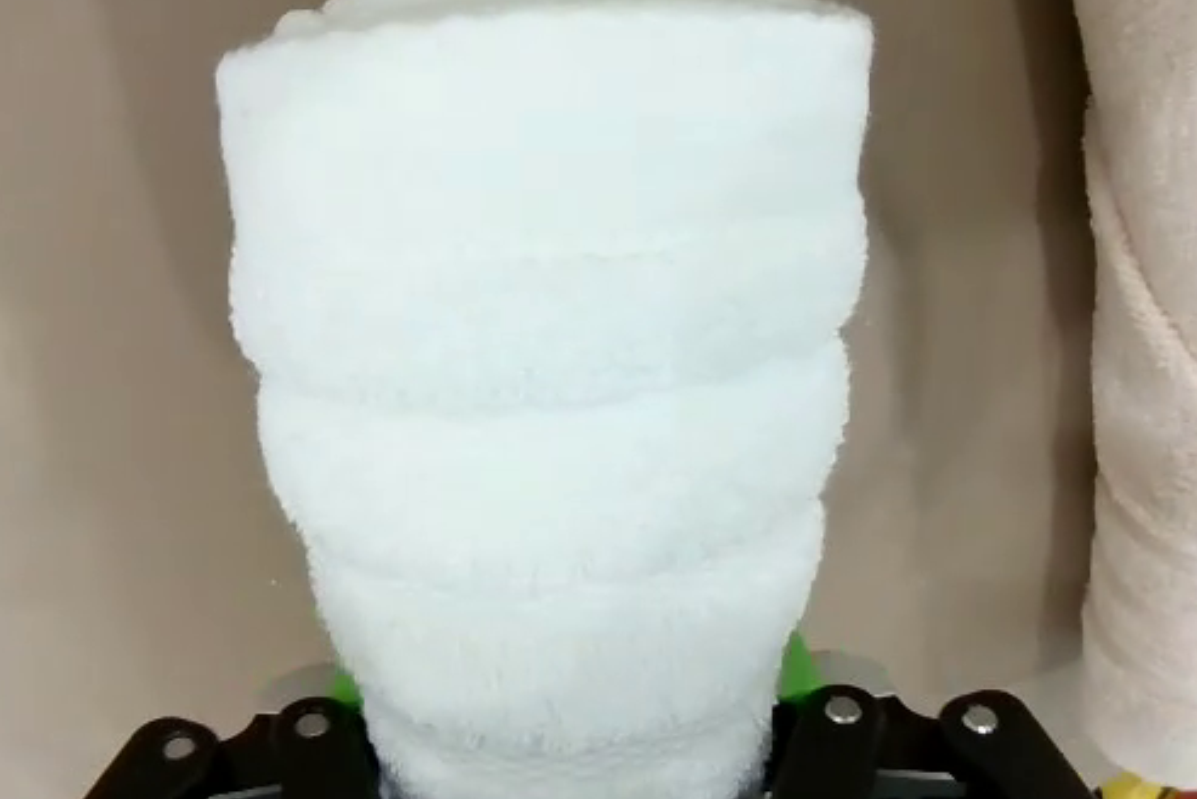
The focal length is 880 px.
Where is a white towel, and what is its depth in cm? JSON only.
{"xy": [547, 397], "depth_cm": 7.6}
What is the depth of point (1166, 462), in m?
0.155
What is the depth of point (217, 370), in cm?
15.3
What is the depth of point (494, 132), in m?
0.068
